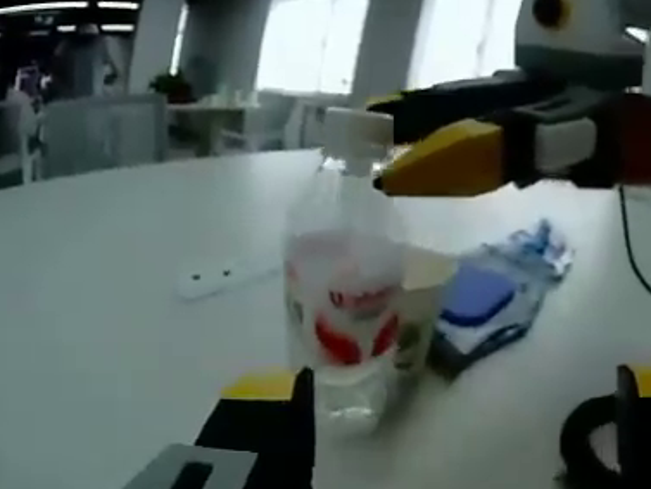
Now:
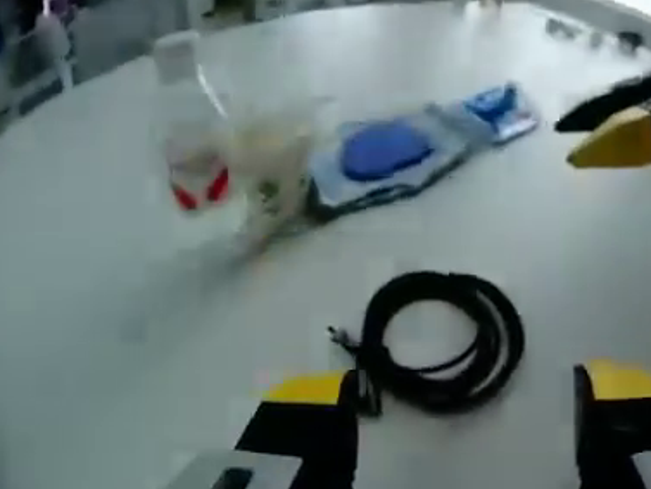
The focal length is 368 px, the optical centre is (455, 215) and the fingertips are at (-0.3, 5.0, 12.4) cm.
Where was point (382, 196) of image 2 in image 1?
[501, 337]
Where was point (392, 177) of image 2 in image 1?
[495, 319]
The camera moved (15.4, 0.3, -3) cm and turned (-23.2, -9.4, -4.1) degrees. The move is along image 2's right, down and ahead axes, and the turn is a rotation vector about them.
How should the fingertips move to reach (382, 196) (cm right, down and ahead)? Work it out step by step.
In image 1: (501, 337)
Lens distortion: small
Corrected for the turn = (501, 337) rotated by (23.2, 9.4, 4.1) degrees = (557, 190)
Shift in x = 557 − 382 = 175 px
Pixels from centre = 557 − 455 = 102 px
Depth = (focal length × move right − pixels from centre × move ahead) / shift = (368 × 15.4 − 102 × (-3)) / 175 = (5667.2 − (-306)) / 175 = 5973.2 / 175 = 34.1 cm
Right of the camera ≈ -6.9 cm
Down from the camera ≈ -1.9 cm
From the fingertips = (right, down, depth) − fingertips = (-6.9, -1.9, 34.1) − (-0.3, 5.0, 12.4) = (-6.6, -6.9, 21.7) cm
Between the fingers? no
